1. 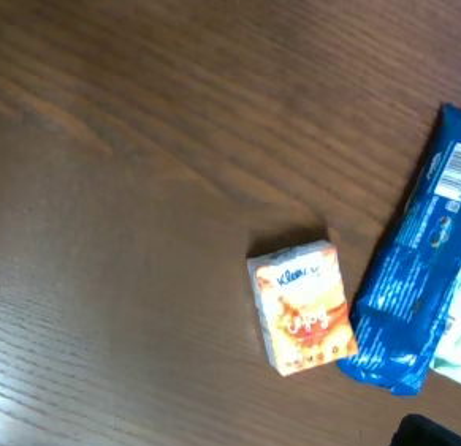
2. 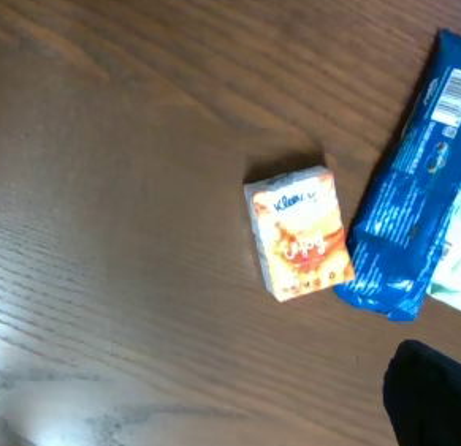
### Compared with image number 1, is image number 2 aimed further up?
no

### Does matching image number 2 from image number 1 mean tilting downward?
yes

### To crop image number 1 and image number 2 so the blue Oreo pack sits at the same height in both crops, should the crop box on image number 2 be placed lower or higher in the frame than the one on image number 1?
higher

